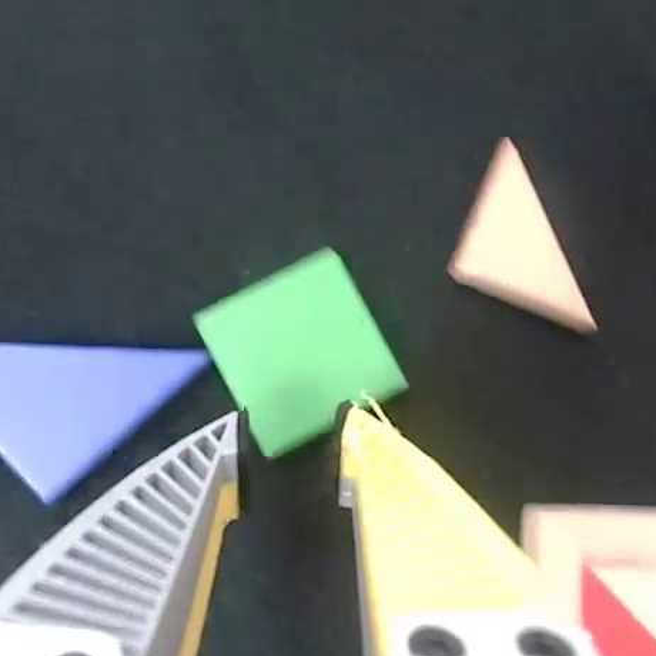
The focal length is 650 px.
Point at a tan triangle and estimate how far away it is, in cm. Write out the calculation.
Location: (522, 250)
Edges: (454, 278), (554, 232)
Apparent size = sqrt((554 - 454)^2 + (278 - 232)^2) = 110 px
Physical size: about 2.5 cm
Distance = focal length * physical size / apparent size = 650 * 2.5 / 110 = 14.8 cm
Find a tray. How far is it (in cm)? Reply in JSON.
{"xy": [638, 532], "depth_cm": 14.8}
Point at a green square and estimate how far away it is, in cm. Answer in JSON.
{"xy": [298, 350], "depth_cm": 14.3}
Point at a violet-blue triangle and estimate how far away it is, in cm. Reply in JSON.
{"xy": [54, 401], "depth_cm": 14.0}
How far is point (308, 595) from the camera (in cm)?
14.5
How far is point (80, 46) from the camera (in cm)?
15.9
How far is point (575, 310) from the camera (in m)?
0.15
